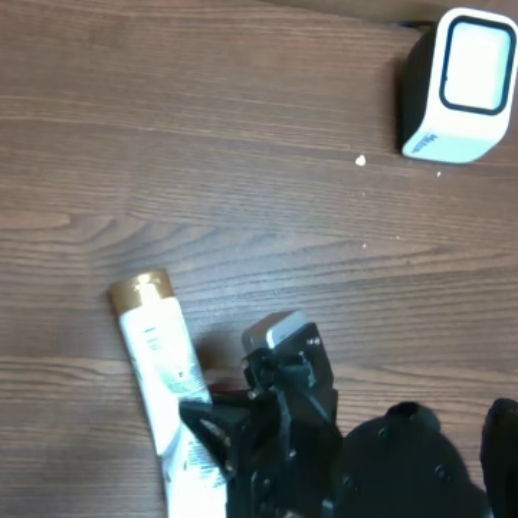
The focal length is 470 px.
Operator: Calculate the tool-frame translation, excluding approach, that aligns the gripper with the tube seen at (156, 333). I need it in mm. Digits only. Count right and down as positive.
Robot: (-56, 135)
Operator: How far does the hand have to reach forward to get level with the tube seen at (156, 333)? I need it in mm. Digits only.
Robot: 226
